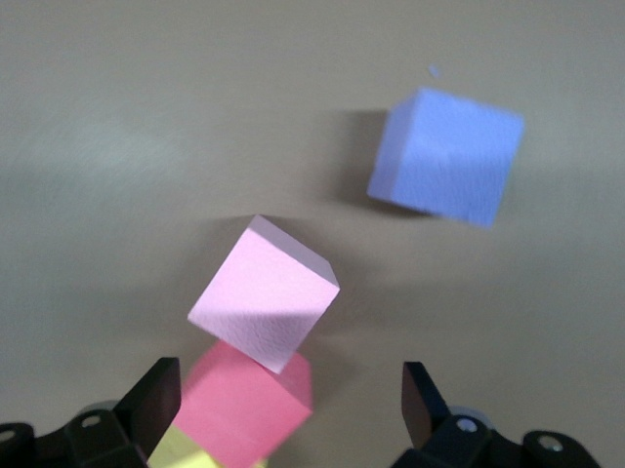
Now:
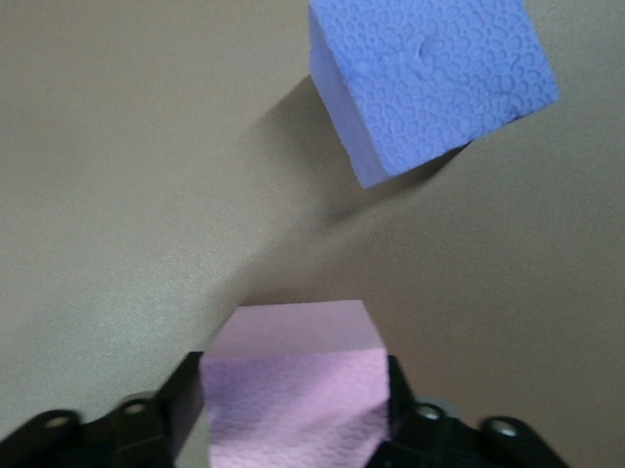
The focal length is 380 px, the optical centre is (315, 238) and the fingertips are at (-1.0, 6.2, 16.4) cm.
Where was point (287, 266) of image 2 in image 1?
[291, 203]
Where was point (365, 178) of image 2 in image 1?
[373, 190]
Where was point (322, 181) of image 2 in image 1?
[348, 173]
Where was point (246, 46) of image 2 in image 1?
[369, 65]
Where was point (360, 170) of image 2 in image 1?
[375, 184]
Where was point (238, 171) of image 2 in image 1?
[309, 129]
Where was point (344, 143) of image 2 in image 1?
[377, 163]
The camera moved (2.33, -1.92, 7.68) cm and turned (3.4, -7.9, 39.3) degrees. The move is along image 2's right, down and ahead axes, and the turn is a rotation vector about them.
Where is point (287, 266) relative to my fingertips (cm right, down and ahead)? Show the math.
Match in image 1: (291, 203)
Lens distortion: small
Without the rotation = (291, 203) rotated by (-3.4, 7.9, -39.3) degrees = (330, 230)
Shift in x = 330 − 287 = 43 px
Pixels from centre = 330 − 315 = 15 px
Depth = (focal length × move right − pixels from centre × move ahead) ÷ shift = (380 × 2.33 − 15 × 7.68) ÷ 43 = (885.4 − 115.2) ÷ 43 = 770.2 ÷ 43 = 17.9 cm
Right of the camera = (x − centre x) × depth ÷ focal length = (287 − 315) × 17.9 ÷ 380 = -1.3 cm
Down from the camera = (y − centre y) × depth ÷ focal length = (266 − 238) × 17.9 ÷ 380 = 1.3 cm
Offset = (right, down, depth) − fingertips = (-1.3, 1.3, 17.9) − (-1.0, 6.2, 16.4) = (-0.3, -4.9, 1.5) cm
If I closed now, would that point be between the fingertips? no
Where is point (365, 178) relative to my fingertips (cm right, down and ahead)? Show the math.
Match in image 1: (373, 190)
Lens distortion: small
Without the rotation = (373, 190) rotated by (-3.4, 7.9, -39.3) degrees = (386, 167)
Shift in x = 386 − 365 = 21 px
Pixels from centre = 386 − 315 = 71 px
Depth = (focal length × move right − pixels from centre × move ahead) ÷ shift = (380 × 2.33 − 71 × 7.68) ÷ 21 = (885.4 − 545.28) ÷ 21 = 340.12 ÷ 21 = 16.2 cm
Right of the camera = (x − centre x) × depth ÷ focal length = (365 − 315) × 16.2 ÷ 380 = 2.1 cm
Down from the camera = (y − centre y) × depth ÷ focal length = (178 − 238) × 16.2 ÷ 380 = -2.6 cm
Offset = (right, down, depth) − fingertips = (2.1, -2.6, 16.2) − (-1.0, 6.2, 16.4) = (3.1, -8.8, -0.2) cm
If I closed now, would that point be between the fingertips? no
